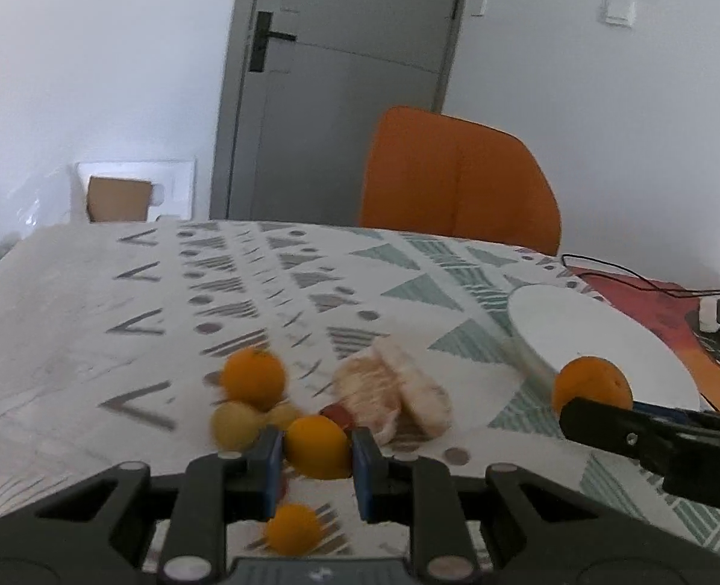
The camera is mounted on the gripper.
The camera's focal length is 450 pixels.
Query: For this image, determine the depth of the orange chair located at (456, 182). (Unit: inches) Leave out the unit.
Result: 34.8
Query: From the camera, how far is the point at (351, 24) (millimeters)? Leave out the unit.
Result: 1483
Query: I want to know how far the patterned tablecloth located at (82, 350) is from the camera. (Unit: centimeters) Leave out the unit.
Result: 25.3
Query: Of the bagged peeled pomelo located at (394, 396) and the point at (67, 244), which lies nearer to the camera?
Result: bagged peeled pomelo located at (394, 396)
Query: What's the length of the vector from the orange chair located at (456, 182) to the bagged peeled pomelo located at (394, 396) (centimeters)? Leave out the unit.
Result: 70.9
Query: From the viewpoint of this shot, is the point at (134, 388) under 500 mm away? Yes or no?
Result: yes
